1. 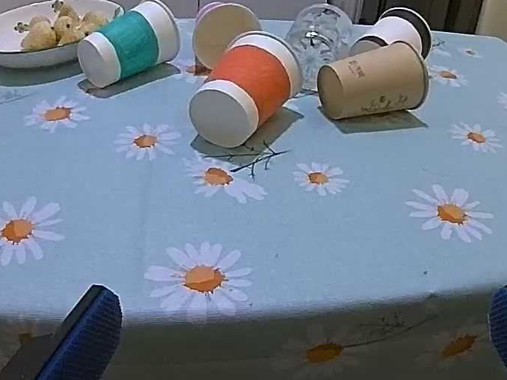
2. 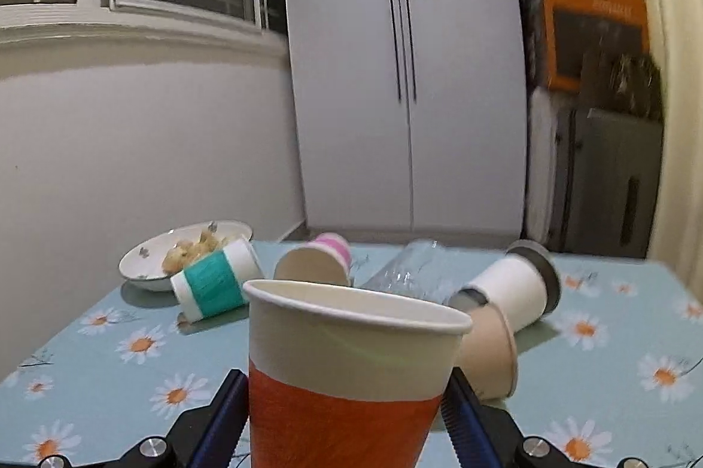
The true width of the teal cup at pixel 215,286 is 6.4 centimeters.
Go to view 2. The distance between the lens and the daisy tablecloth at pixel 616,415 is 20.5 centimeters.
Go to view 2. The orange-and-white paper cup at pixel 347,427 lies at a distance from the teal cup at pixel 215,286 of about 29.7 centimeters.
